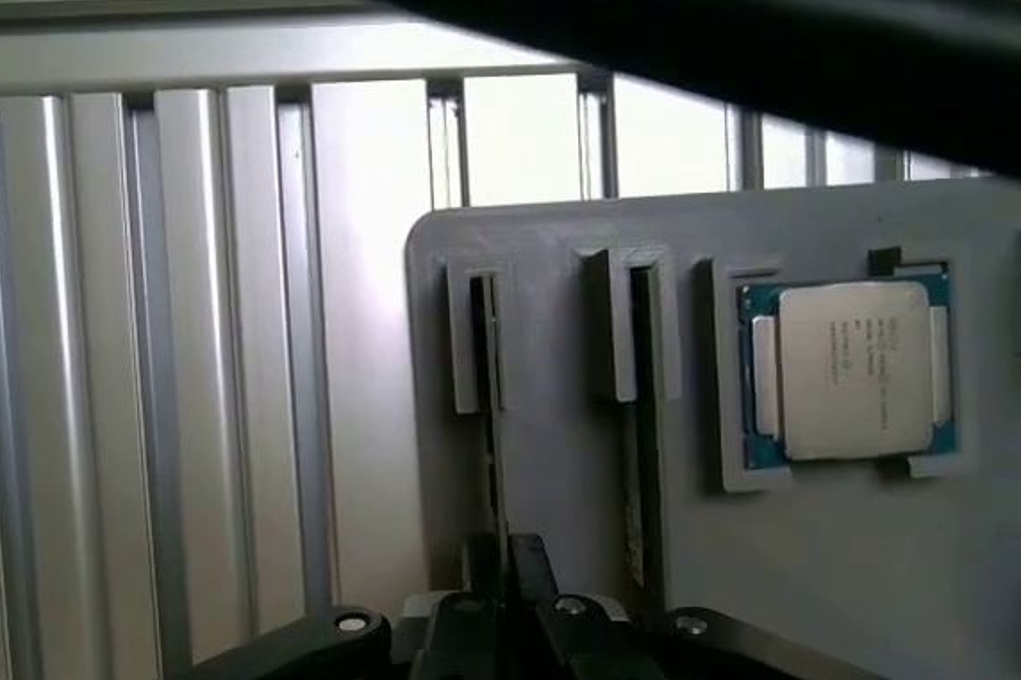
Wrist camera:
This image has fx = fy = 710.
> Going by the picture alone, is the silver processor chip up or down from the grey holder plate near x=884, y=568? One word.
up
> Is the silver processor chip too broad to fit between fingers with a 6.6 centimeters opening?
nope
